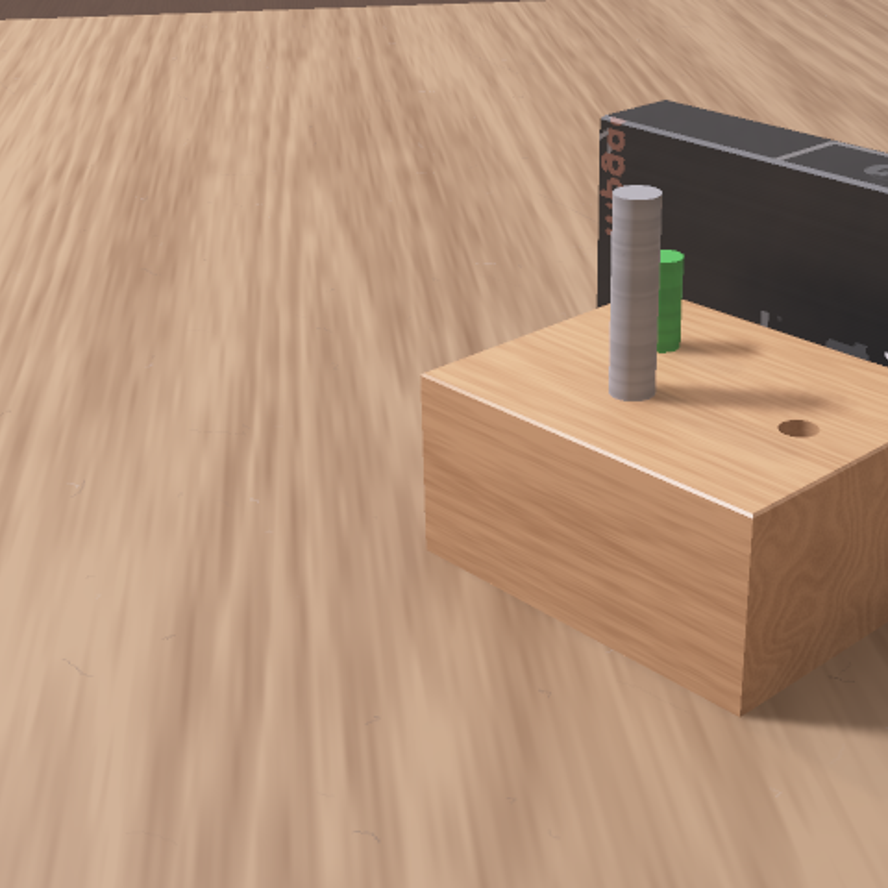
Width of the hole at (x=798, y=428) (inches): 0.3
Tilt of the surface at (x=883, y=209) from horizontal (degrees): 90
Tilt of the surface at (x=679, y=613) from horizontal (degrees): 90
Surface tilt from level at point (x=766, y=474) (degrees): 0
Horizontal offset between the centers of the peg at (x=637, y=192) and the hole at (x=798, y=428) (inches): 1.3
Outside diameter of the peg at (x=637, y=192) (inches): 0.3
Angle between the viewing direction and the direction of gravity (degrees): 64
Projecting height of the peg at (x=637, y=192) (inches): 1.5
